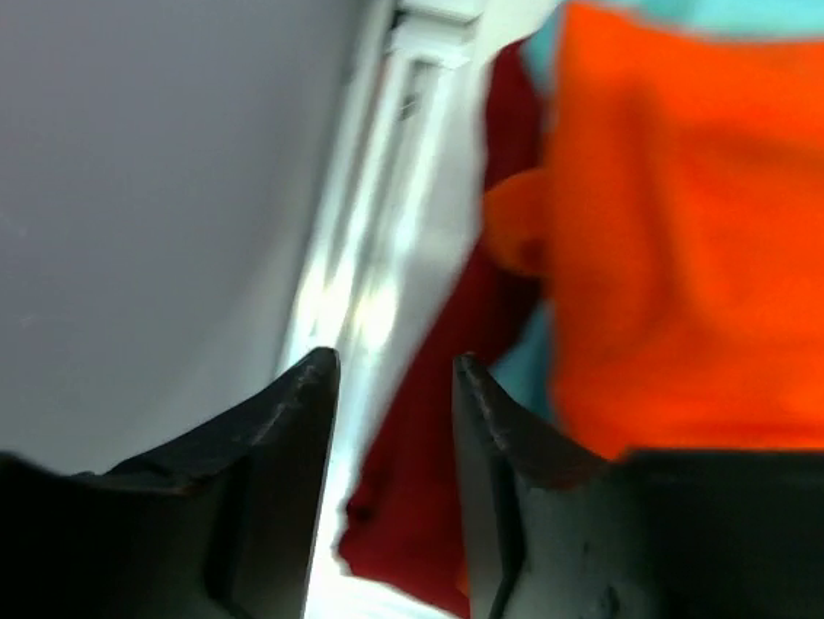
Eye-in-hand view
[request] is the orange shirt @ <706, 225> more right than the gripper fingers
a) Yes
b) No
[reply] a) Yes
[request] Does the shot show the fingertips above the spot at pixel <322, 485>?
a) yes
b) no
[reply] a) yes
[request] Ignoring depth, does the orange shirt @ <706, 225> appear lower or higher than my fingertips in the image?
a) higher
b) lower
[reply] a) higher
